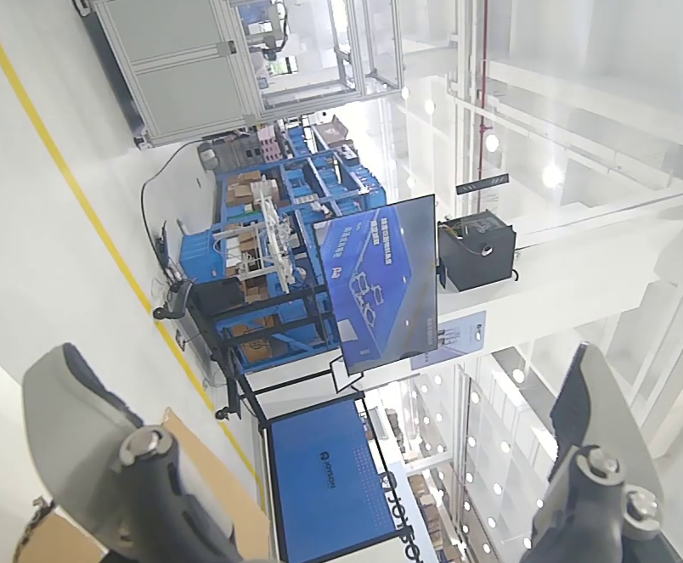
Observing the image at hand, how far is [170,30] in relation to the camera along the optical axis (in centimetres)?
268.6

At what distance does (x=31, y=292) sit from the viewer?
142.0 centimetres

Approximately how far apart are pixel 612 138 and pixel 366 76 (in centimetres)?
392.9

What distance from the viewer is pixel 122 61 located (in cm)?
271.0

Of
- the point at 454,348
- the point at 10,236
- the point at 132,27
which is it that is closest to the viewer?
the point at 10,236

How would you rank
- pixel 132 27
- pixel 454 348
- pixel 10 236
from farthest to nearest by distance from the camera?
pixel 454 348, pixel 132 27, pixel 10 236

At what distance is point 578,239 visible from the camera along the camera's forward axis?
341.2 cm

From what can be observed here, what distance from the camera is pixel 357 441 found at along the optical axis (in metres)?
3.115

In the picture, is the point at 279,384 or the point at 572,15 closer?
the point at 279,384

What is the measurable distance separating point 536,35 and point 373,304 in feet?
17.066

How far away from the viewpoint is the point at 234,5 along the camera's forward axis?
2.696 metres

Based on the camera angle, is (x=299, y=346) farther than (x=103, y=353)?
Yes

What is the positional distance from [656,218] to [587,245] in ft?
2.606

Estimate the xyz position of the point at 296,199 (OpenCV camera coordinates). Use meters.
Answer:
(-0.440, -0.801, 4.165)

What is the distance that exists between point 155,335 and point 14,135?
1089 millimetres

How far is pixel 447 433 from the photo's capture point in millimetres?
7228

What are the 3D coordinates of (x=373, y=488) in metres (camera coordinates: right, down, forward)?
(0.225, 1.510, 2.808)

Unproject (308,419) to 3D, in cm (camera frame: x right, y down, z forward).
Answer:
(-27.8, 115.0, 334.0)

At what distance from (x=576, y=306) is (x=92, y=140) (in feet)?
12.222

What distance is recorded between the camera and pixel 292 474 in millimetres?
3024

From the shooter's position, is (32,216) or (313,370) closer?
(32,216)

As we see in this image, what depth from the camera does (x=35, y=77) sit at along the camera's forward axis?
1863 millimetres

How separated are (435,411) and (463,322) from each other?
15.344ft
